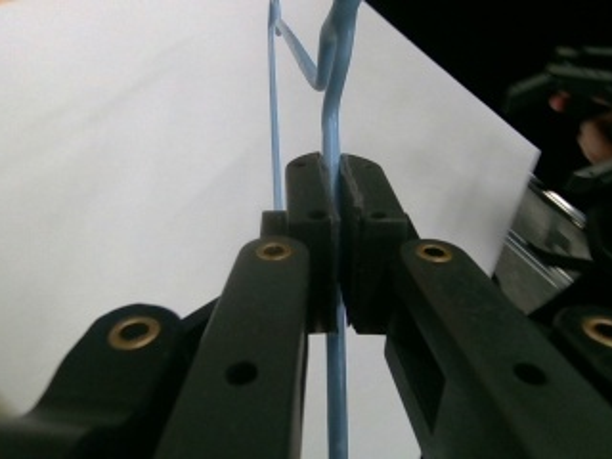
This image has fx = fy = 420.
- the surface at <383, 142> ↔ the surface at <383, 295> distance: 397 mm
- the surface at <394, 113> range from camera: 497 mm
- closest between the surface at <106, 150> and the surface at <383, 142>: The surface at <106, 150>
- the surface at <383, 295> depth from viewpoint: 91 mm
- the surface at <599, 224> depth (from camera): 445 mm
